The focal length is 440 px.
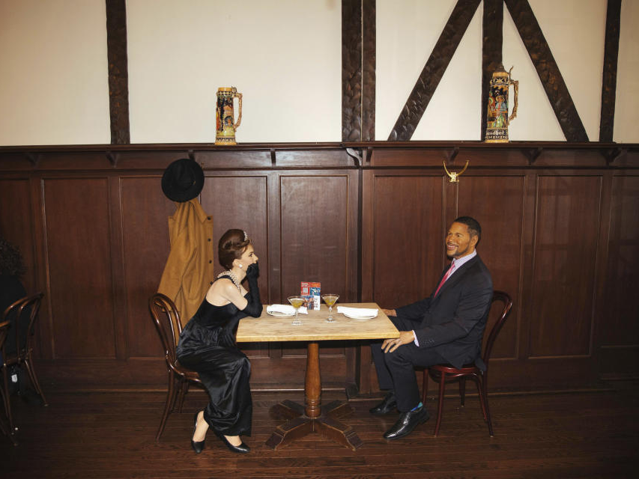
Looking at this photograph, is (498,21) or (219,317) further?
(498,21)

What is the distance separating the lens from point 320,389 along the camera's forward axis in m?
3.21

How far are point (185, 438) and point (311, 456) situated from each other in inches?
36.4

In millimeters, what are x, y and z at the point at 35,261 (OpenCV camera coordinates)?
(-2470, 192, 3838)

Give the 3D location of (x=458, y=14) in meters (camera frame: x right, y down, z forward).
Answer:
(1.17, -1.89, 3.75)

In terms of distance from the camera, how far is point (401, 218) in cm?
374

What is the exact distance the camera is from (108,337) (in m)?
3.94

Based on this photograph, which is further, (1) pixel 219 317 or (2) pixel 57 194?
(2) pixel 57 194

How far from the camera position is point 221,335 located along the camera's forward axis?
10.1 ft

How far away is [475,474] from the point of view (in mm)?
2781

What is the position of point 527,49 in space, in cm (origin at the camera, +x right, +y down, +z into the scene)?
(178, -164, 383)

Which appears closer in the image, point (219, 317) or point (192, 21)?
point (219, 317)

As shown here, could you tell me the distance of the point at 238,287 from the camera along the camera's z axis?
9.93 feet

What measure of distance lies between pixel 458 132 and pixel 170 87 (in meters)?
2.52

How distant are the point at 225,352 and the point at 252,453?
704mm

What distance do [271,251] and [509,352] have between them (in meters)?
2.30

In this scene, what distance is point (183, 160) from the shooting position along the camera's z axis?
11.7 feet

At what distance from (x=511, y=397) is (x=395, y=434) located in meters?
1.31

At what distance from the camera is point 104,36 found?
3756 mm

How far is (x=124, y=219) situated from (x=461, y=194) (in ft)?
9.47

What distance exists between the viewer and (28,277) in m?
3.87
